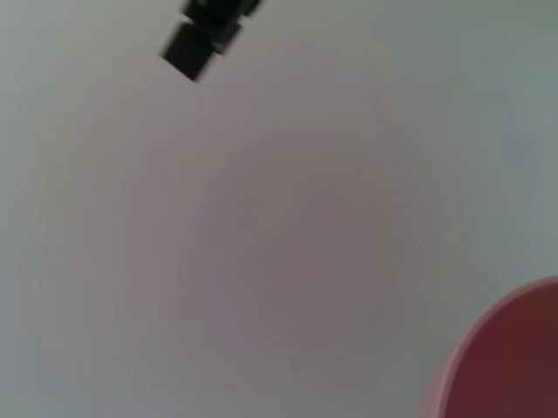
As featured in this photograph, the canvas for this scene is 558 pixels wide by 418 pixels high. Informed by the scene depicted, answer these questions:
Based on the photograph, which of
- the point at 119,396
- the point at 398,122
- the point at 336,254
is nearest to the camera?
the point at 119,396

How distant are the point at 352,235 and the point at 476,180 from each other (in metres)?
0.134

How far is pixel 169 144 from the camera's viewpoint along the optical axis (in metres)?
0.444

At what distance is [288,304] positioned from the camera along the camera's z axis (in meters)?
0.396

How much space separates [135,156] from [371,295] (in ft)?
0.718

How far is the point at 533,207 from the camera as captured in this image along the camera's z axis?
1.560 ft

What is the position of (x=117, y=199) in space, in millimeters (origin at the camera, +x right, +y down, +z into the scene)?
(-120, -9, 410)

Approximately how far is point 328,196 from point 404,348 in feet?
0.439

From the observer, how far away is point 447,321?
1.356 ft

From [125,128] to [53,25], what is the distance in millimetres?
120

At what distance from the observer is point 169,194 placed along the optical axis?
420mm

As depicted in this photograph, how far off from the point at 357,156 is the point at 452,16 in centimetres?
21.7

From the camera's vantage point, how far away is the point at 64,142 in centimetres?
42.5

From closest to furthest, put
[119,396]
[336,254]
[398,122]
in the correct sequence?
[119,396] < [336,254] < [398,122]

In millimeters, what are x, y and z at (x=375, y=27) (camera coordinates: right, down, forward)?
(103, -185, 537)

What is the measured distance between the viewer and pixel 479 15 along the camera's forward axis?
22.42 inches

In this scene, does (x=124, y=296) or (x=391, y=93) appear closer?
(x=124, y=296)

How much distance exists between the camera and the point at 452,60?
53.5cm

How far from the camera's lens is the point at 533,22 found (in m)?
0.582

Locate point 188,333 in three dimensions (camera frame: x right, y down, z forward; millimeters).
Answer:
(-59, 86, 375)

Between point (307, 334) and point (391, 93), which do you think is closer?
point (307, 334)

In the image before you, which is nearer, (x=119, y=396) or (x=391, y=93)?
(x=119, y=396)

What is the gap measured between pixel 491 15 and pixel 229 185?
0.357m
